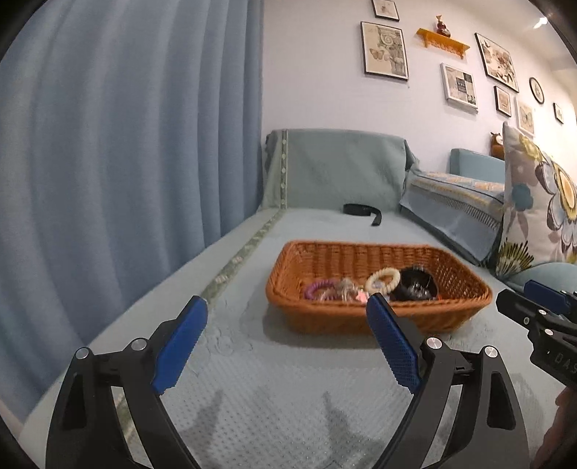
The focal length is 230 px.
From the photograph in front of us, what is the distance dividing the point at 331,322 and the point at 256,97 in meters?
1.204

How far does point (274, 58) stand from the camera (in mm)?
1146

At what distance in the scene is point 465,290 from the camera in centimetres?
24.3

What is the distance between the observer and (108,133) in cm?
29.6

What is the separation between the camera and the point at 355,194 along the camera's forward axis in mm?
1127

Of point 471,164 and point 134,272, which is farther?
point 471,164

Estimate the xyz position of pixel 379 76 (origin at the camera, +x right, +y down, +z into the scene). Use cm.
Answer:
(58.1, -101.5, 109.7)

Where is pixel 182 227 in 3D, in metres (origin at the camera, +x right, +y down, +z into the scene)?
(-0.306, -0.021, 0.602)

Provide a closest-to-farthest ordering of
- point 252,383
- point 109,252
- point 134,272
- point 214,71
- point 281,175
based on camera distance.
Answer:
point 252,383 < point 109,252 < point 134,272 < point 214,71 < point 281,175

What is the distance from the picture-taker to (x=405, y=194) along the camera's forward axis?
41.63 inches

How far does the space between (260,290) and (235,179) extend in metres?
0.631

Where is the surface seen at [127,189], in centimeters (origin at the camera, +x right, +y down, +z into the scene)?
(-33.5, -9.5, 37.6)

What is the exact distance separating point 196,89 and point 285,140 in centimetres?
70.6

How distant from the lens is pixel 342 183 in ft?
3.723

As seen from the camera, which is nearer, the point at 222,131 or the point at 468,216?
the point at 468,216

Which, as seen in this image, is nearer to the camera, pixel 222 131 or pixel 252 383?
pixel 252 383

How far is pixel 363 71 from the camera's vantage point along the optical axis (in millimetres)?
1105

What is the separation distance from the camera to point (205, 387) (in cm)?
17.0

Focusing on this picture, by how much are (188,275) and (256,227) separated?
0.384 meters

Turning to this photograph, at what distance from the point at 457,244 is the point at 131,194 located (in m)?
0.868

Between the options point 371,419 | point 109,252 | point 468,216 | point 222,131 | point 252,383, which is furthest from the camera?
point 222,131

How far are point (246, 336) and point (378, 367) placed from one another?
0.156 m

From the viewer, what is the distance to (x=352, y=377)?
7.26 inches
